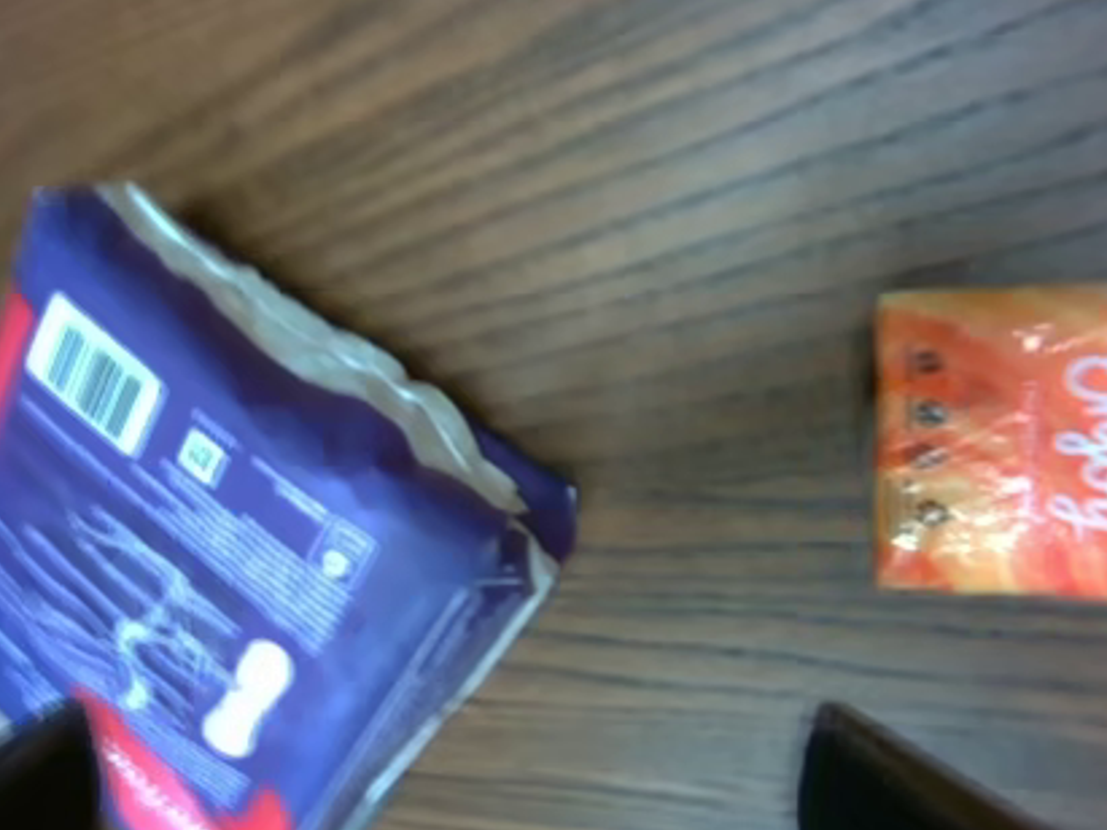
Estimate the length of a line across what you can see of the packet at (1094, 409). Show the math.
True span: about 5.0 cm
Edge pixels: (1094, 286), (1094, 599)
Apparent span = 599 - 286 = 313 px
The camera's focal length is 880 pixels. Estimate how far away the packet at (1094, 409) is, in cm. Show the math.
Depth = focal length * true span / apparent span = 880 * 5.0 / 313 = 14.1 cm
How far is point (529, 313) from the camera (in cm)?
19.6
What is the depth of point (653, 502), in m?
0.19
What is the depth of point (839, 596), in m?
0.18
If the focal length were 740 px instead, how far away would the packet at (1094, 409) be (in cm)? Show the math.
Depth = focal length * true span / apparent span = 740 * 5.0 / 313 = 11.8 cm
